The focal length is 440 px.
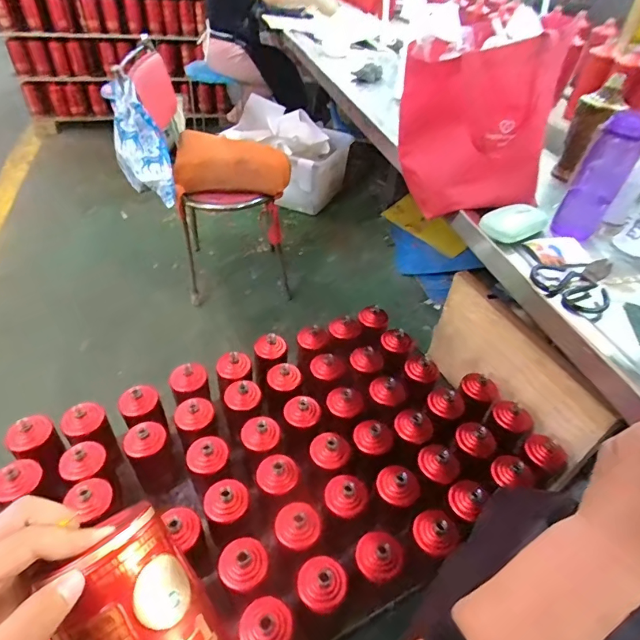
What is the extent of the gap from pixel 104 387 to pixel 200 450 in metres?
0.553

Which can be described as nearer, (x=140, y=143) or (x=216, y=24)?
(x=140, y=143)

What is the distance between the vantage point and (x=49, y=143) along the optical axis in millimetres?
2345

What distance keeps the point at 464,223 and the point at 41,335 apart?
4.089ft

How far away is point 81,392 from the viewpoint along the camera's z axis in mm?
1233

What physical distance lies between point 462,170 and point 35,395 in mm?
1210

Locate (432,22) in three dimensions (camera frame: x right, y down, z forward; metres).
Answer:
(0.287, -0.758, 1.119)

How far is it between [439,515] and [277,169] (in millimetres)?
1062

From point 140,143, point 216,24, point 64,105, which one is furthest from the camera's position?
point 64,105

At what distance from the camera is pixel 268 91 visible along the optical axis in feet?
7.524

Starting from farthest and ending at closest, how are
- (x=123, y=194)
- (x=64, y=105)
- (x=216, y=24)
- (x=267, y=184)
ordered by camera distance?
(x=64, y=105)
(x=216, y=24)
(x=123, y=194)
(x=267, y=184)

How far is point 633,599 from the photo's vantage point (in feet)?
0.733

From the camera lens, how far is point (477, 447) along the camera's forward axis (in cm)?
94.5

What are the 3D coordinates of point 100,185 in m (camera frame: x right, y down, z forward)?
(-0.995, -0.606, 1.984)

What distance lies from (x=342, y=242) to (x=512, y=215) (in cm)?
149.9

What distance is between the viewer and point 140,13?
2183 mm

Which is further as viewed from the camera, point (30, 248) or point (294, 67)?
point (294, 67)

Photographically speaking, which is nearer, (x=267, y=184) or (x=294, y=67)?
(x=267, y=184)

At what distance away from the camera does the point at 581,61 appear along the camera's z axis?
3.546 ft

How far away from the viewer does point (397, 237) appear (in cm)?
201.2

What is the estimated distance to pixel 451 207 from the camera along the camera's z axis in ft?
2.590

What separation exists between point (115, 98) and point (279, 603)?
1.167 meters

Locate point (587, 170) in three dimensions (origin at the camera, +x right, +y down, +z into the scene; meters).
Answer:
(0.496, -0.276, 0.812)
